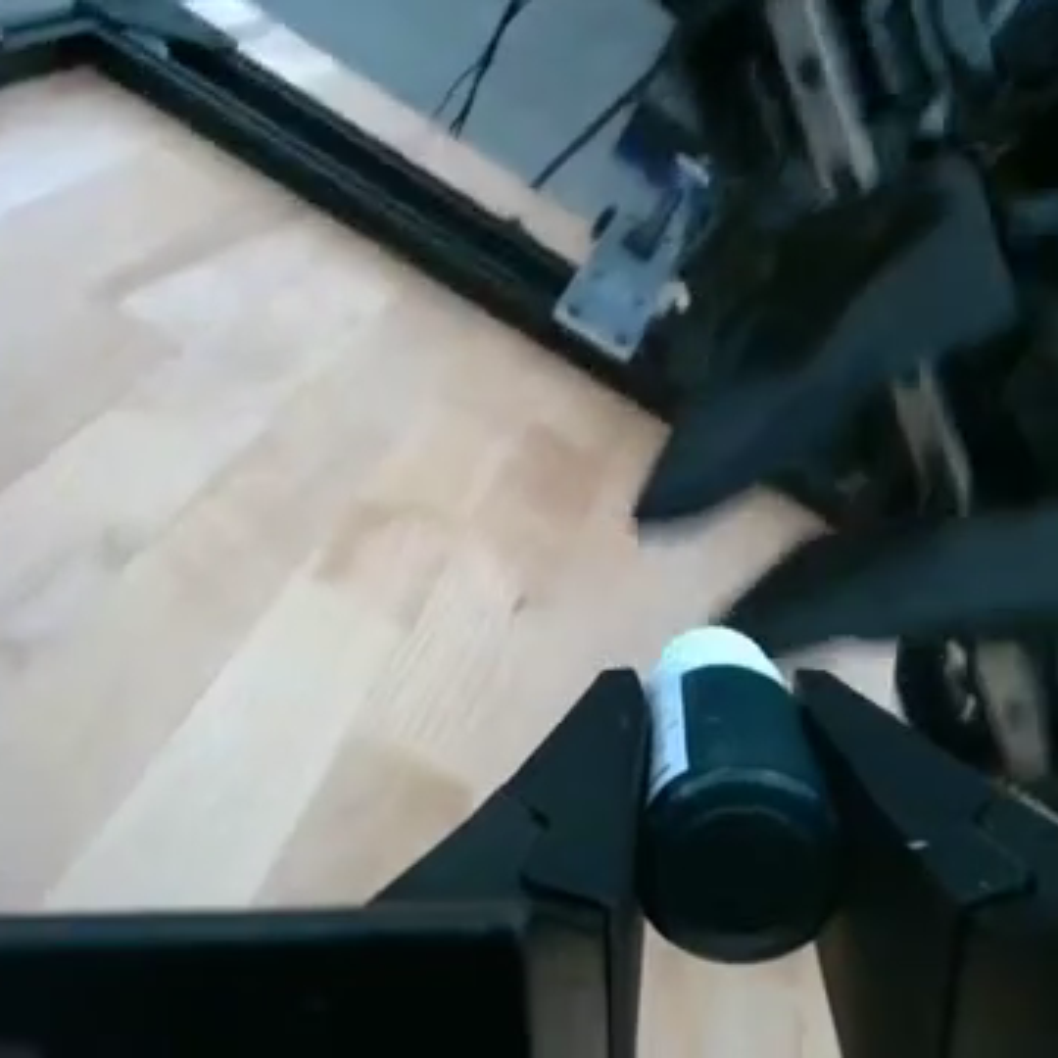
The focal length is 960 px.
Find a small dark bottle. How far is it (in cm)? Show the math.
Pixel: (742, 821)
Edges: (648, 796), (827, 796)
Size in the image = 827 - 648 = 179 px
True size ≈ 1.5 cm
Depth = focal length × true size / size in the image = 960 × 1.5 / 179 = 8.0 cm
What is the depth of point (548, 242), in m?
0.604
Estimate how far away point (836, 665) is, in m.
0.479
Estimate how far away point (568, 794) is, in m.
0.075
